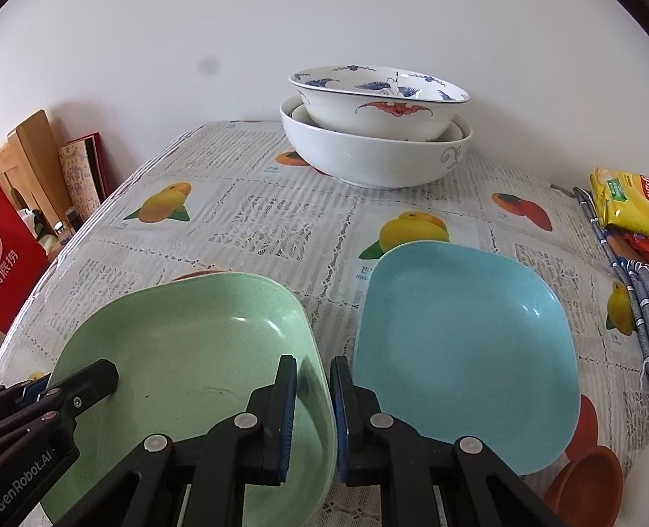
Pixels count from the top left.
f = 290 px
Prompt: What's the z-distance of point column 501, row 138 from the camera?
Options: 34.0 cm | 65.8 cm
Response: 34.0 cm

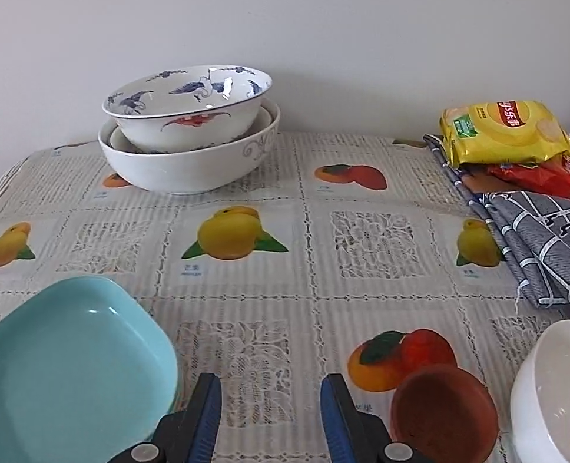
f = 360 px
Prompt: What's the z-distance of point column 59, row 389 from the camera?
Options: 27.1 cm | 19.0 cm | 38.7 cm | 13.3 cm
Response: 19.0 cm

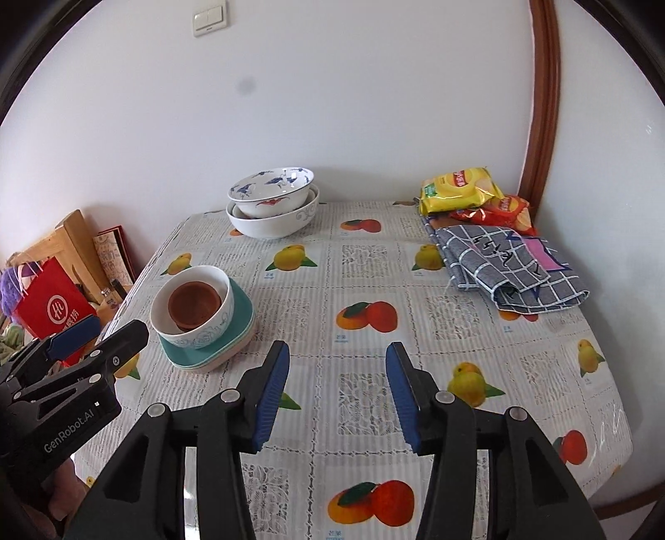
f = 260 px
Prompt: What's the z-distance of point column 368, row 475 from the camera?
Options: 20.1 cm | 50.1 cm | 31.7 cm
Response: 20.1 cm

